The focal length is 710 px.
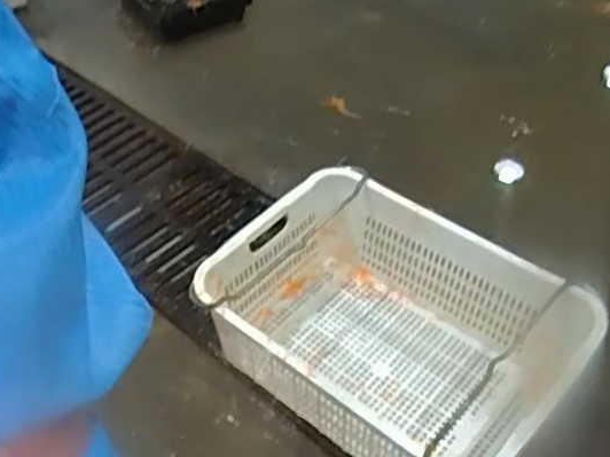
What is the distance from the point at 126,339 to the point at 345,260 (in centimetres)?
120.7

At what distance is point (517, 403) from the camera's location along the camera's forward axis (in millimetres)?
1293

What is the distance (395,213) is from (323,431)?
0.445m

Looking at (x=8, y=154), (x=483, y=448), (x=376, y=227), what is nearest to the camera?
(x=8, y=154)

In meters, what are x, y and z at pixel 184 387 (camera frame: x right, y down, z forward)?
(-0.233, 0.308, 1.338)

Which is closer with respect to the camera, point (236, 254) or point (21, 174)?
point (21, 174)

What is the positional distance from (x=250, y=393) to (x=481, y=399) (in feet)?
1.420

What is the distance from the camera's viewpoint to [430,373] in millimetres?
1374

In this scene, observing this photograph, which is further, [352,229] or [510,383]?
[352,229]

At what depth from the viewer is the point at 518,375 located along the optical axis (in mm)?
1325

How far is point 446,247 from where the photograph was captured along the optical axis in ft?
4.527

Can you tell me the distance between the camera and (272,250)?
141.2 centimetres

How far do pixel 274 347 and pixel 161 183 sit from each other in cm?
81.0

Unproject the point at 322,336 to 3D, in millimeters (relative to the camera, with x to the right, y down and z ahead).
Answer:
(36, 223, 1453)

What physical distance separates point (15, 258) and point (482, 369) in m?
1.204

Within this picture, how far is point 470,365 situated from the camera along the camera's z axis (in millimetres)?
1390

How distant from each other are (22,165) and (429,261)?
3.896ft

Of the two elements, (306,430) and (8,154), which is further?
(306,430)

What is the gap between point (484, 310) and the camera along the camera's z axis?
1380 millimetres

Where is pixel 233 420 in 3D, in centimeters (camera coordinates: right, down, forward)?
(-13.4, 36.2, 130.4)

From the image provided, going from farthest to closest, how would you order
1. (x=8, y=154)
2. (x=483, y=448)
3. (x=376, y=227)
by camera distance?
(x=376, y=227)
(x=483, y=448)
(x=8, y=154)

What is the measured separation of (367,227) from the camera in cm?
147.4

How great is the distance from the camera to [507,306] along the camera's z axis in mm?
1327
